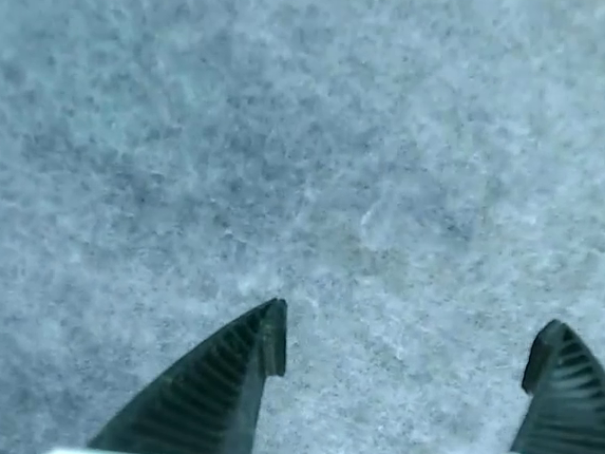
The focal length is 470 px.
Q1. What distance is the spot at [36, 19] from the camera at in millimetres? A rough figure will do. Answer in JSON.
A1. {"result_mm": 126}

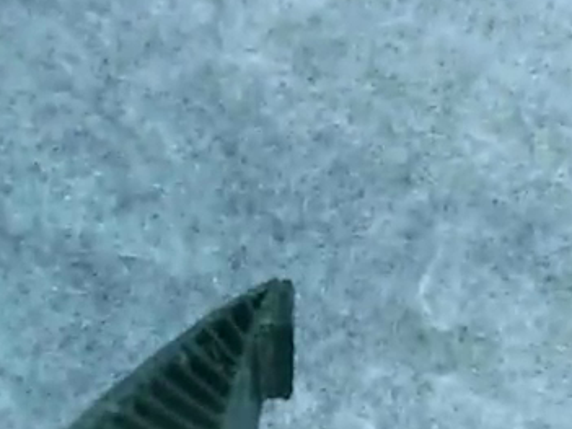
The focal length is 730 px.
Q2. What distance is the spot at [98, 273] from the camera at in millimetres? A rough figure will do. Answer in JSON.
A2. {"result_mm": 148}

